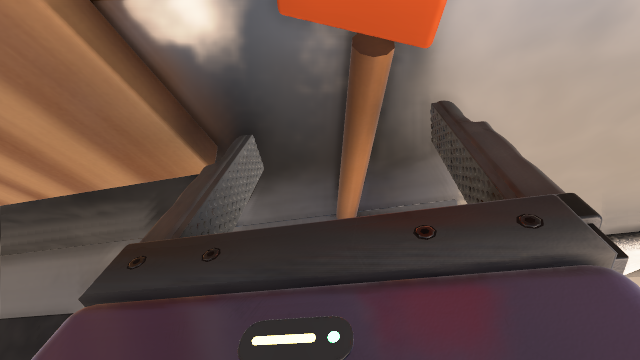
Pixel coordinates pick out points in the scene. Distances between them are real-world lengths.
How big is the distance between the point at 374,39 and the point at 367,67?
0.044ft

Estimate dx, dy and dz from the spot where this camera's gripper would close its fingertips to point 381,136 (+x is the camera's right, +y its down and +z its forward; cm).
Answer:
(3.0, -0.6, 3.3)

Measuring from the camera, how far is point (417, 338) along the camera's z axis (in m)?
0.047

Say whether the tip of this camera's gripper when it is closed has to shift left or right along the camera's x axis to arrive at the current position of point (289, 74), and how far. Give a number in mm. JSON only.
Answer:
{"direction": "left", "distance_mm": 29}

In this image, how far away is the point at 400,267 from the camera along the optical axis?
2.37 inches

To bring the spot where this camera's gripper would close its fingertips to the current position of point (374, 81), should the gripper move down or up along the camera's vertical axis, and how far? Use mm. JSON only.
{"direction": "up", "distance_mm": 22}

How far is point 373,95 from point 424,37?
68 millimetres

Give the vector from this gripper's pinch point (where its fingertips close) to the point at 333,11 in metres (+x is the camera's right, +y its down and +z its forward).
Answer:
(-0.008, -0.026, -0.091)

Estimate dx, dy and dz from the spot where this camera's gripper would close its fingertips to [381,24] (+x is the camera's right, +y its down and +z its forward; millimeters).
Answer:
(6, -21, -93)

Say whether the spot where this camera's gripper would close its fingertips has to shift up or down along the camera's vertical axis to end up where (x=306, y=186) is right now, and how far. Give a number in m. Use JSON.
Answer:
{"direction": "down", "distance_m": 0.030}

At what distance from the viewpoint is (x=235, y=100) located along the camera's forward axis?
183mm

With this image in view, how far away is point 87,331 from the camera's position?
6.2 cm

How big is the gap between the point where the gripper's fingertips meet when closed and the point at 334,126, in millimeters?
25

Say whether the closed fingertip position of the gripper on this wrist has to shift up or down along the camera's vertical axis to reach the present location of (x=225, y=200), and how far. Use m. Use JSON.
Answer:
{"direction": "down", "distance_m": 0.034}

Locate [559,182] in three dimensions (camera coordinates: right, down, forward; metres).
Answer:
(0.217, 0.002, 0.282)

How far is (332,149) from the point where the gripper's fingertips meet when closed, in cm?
4.5

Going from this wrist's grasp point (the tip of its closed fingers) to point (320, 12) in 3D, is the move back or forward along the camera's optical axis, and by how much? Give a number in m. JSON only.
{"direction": "back", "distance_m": 0.089}

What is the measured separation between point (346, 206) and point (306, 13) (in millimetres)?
189

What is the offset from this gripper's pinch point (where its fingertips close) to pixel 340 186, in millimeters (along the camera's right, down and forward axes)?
(4, 30, 65)

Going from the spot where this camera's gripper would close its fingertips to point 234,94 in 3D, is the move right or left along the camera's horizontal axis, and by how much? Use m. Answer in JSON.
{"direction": "left", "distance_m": 0.062}
